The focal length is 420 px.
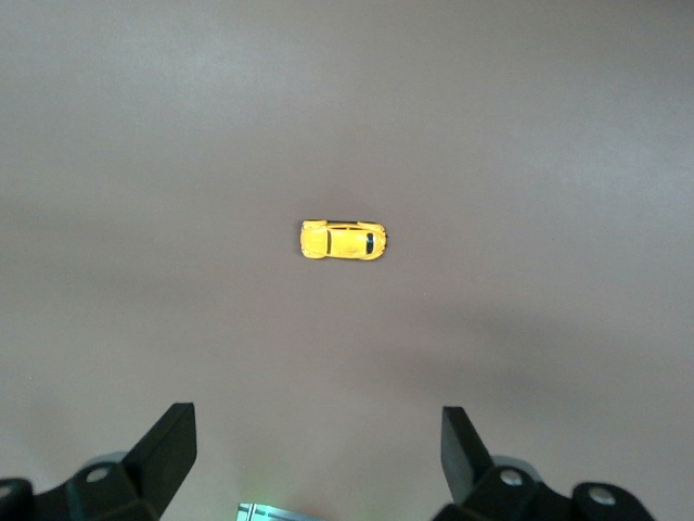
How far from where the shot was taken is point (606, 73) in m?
0.491

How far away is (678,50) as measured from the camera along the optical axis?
0.483 m

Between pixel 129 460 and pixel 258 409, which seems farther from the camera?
pixel 258 409

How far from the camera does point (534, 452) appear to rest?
594 mm

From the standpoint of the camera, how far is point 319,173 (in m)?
0.531

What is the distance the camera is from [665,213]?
0.520 metres

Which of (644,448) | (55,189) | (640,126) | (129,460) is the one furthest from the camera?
(644,448)

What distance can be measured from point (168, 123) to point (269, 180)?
0.145 meters

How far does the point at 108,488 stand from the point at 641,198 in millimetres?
609

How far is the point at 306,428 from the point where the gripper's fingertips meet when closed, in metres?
0.479

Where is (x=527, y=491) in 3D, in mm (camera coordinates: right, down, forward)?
(43, 55, 100)

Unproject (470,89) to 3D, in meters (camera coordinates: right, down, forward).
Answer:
(0.145, -0.208, 0.502)

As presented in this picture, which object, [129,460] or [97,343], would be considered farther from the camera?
[97,343]

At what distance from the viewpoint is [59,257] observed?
1.864ft

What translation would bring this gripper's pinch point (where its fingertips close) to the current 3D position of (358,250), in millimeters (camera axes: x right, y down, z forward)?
(21, -74, 346)

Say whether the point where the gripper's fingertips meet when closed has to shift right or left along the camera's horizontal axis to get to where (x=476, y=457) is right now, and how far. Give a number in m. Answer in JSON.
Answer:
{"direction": "right", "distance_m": 0.046}

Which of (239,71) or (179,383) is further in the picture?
(179,383)

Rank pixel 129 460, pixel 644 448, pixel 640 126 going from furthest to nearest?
pixel 644 448
pixel 640 126
pixel 129 460

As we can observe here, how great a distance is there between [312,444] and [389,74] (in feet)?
1.683

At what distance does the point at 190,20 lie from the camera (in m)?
0.501

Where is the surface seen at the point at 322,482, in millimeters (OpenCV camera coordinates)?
(-40, 328, 622)

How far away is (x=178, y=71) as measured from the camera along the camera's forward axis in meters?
0.513

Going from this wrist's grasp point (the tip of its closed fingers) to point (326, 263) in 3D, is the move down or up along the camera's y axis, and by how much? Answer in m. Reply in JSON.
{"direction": "up", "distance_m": 0.058}

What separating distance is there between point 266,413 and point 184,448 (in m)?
0.488

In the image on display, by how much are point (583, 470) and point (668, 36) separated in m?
0.572

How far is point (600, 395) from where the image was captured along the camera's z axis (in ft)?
1.878

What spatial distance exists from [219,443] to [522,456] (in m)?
0.440
